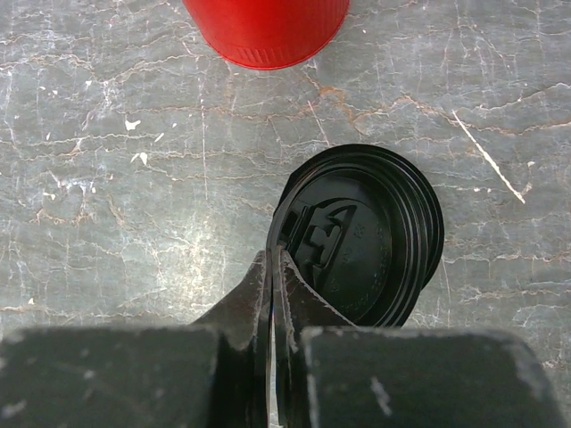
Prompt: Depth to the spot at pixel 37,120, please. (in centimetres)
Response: approx. 27.1 centimetres

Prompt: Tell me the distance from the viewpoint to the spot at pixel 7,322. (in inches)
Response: approx. 10.4 inches

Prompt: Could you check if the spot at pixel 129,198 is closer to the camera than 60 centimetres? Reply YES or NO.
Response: YES

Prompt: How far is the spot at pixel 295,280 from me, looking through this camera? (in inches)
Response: approx. 4.3 inches

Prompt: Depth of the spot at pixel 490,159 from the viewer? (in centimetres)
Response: approx. 23.4 centimetres

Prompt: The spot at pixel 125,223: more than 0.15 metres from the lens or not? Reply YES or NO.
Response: YES

